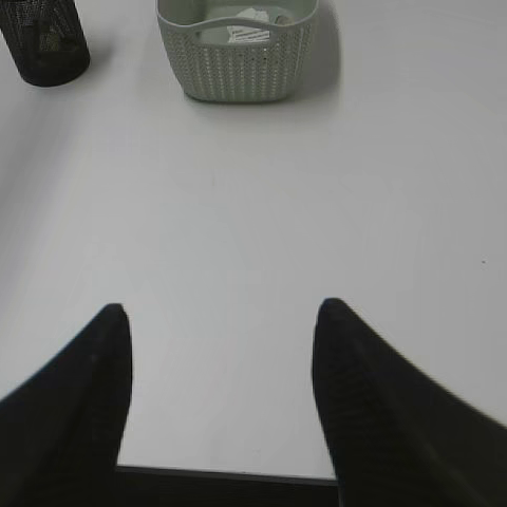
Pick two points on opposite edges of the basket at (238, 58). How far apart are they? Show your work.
Real span: about 13.2 cm
Edge pixels: (166, 51), (308, 51)
Span in pixels = 308 - 166 = 142 px
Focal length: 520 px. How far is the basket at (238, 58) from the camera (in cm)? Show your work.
Depth = focal length * real span / span in pixels = 520 * 13.2 / 142 = 48.3 cm
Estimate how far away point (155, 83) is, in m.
0.55
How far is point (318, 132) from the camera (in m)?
0.49
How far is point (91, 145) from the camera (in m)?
0.50
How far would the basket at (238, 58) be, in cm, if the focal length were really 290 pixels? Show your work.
Depth = focal length * real span / span in pixels = 290 * 13.2 / 142 = 27.0 cm
